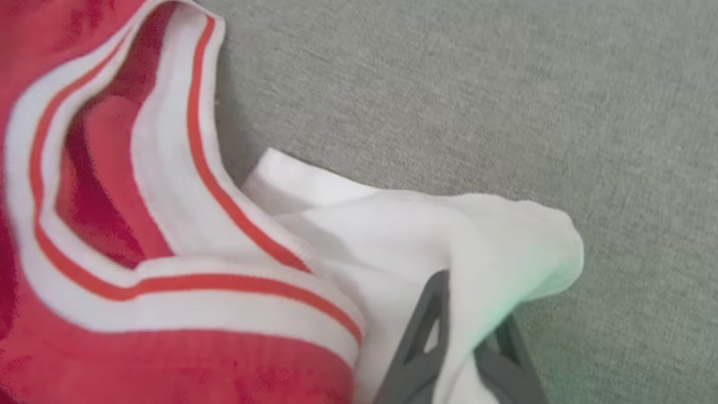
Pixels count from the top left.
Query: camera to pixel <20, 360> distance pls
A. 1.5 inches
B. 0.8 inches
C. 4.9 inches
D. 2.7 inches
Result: C
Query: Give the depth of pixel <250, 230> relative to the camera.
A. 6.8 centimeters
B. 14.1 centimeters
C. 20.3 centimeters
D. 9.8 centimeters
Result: B
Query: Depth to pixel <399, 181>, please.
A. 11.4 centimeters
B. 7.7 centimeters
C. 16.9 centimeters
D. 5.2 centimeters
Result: C
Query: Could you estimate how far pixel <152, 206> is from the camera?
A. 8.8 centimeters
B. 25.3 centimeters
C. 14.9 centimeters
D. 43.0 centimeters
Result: C
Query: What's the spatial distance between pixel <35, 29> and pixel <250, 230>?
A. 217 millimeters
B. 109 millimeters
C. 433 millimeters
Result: B
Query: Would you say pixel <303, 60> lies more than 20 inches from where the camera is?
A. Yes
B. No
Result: B
